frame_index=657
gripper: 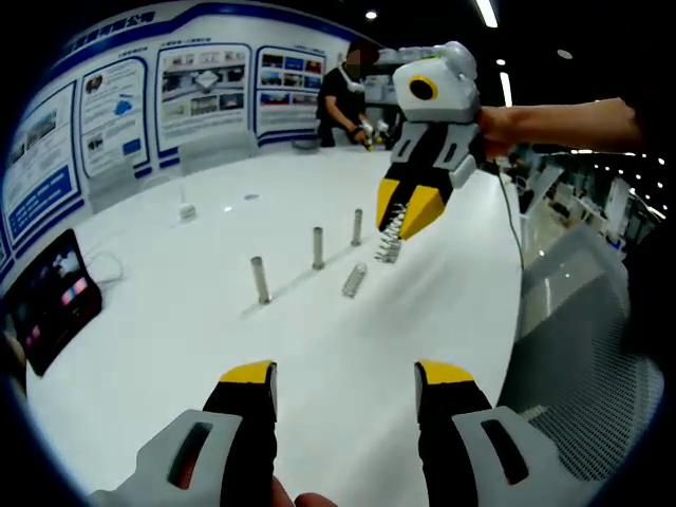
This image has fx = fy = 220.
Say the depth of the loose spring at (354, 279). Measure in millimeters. 272 mm
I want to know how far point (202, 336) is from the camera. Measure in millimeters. 191 mm
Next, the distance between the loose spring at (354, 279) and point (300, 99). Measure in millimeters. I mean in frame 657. 2621 mm
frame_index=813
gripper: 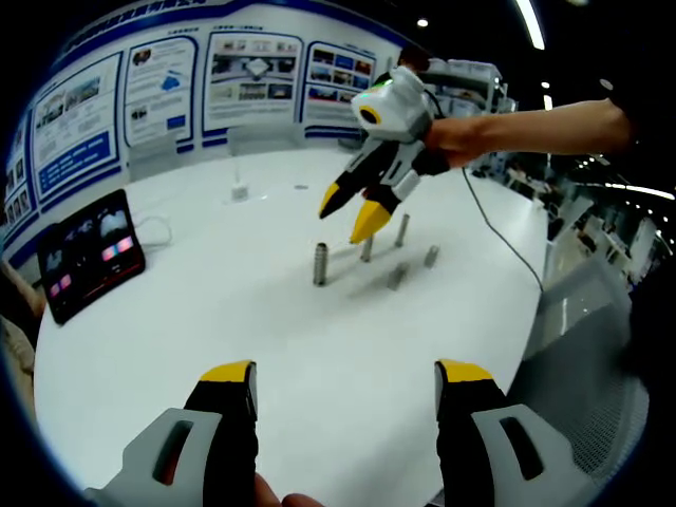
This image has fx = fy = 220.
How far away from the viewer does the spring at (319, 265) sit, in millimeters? 260 mm
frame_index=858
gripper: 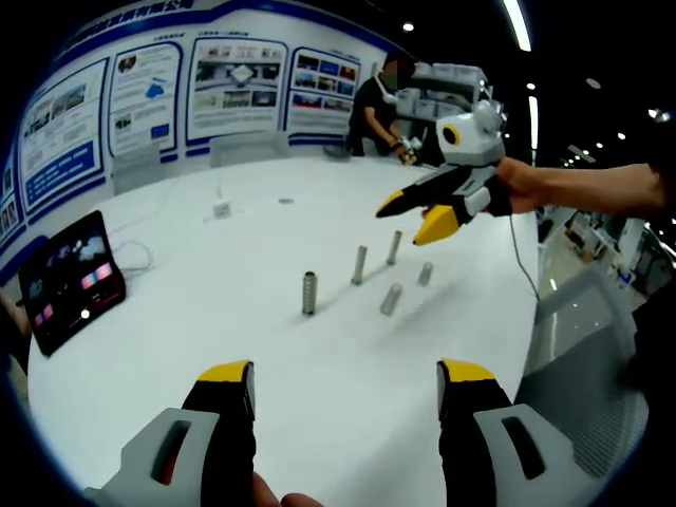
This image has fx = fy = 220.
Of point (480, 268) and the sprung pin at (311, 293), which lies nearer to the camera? the sprung pin at (311, 293)
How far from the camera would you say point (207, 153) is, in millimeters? 1596 mm
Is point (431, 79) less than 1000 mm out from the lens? no
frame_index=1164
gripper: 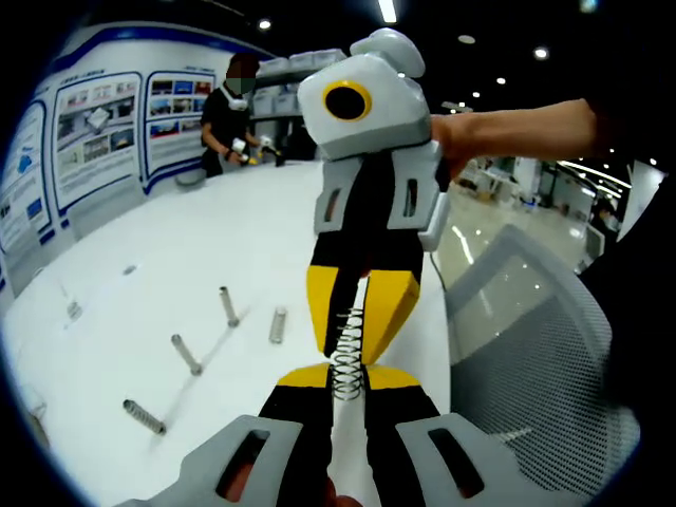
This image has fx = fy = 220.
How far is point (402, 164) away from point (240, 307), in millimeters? 270 mm
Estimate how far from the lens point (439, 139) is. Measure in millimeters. 135 mm
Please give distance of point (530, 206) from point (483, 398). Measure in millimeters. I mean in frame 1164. 6567 mm
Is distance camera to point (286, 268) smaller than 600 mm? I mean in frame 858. yes
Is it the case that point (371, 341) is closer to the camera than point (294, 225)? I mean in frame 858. yes
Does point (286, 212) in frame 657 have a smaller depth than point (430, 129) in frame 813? no
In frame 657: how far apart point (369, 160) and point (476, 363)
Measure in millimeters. 1029 mm
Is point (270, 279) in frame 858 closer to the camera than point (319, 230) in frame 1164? no
